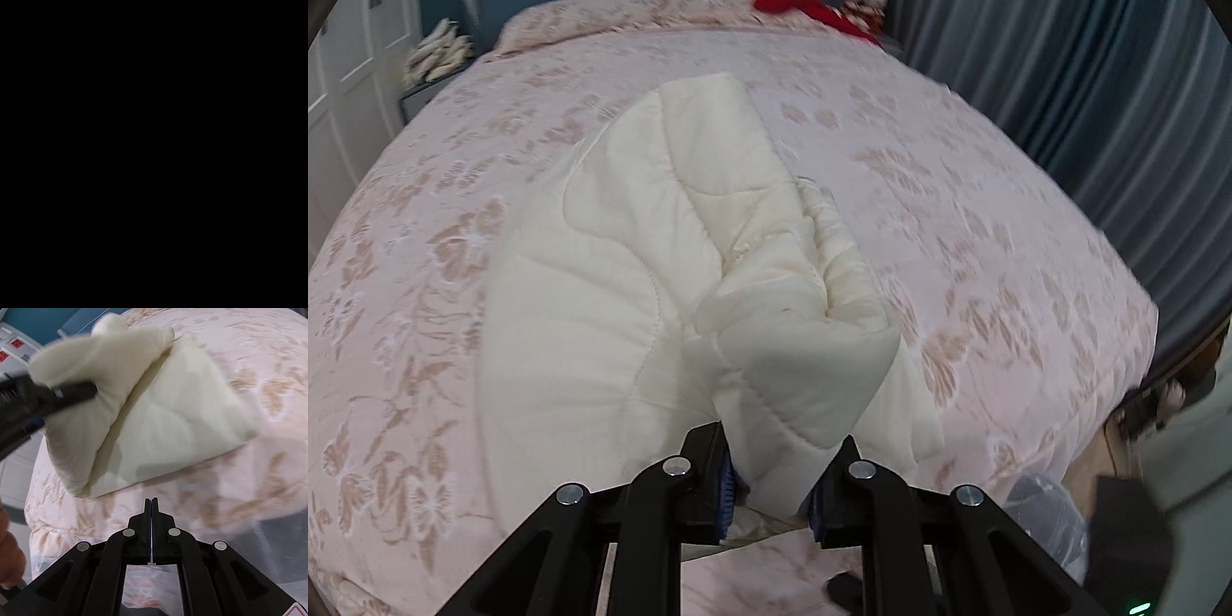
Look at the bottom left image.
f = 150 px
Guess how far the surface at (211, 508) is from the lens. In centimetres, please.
About 15.1 centimetres.
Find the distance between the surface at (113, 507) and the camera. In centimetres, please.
About 22.2 centimetres.
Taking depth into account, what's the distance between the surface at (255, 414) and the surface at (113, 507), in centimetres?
About 24.8 centimetres.
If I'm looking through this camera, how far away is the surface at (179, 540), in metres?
About 0.067 metres.
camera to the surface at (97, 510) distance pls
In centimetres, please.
About 23.9 centimetres.
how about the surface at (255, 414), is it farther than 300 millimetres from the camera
No.
